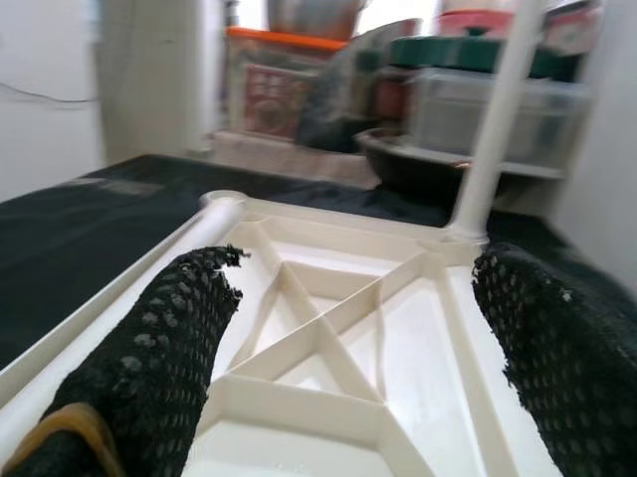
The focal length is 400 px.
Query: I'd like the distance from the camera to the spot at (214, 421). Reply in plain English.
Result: Roughly 9.9 inches.
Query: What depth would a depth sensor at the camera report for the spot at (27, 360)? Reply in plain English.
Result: About 9.7 inches.
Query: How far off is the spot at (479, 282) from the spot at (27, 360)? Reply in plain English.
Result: Best guess: 10.7 inches.
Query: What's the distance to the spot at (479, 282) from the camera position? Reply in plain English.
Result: Somewhere near 3.9 inches.
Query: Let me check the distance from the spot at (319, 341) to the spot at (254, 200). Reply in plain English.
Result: Close to 10.5 inches.
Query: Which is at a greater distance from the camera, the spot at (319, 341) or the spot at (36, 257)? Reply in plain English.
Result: I'd go with the spot at (36, 257).
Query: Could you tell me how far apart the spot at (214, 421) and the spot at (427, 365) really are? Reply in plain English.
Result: Around 6.2 inches, point to point.
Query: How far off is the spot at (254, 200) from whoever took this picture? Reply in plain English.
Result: Around 20.7 inches.
